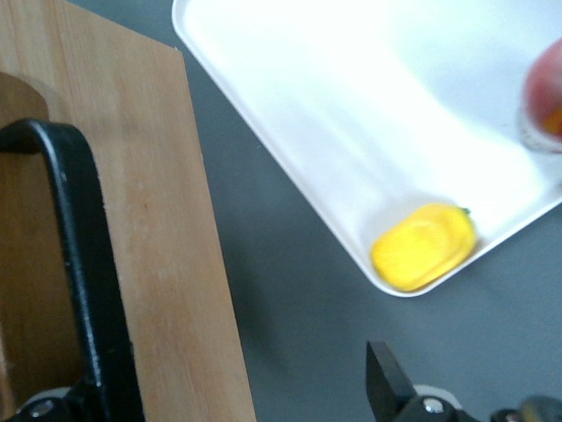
Q1. When you look at this picture and think about how far things are from the camera, which would you say is nearer, the surface at (x=6, y=178) or the surface at (x=493, y=108)?
A1. The surface at (x=6, y=178)

Q2. Could you figure out which of the surface at (x=293, y=411) and the surface at (x=550, y=215) is farther away?
A2. The surface at (x=293, y=411)

Q3. What's the range from the camera to the handle at pixel (x=85, y=276)?
A3. Roughly 0.109 m

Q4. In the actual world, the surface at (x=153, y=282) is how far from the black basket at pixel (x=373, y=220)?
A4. No black basket in view, so I can't say.

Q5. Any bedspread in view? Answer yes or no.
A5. No

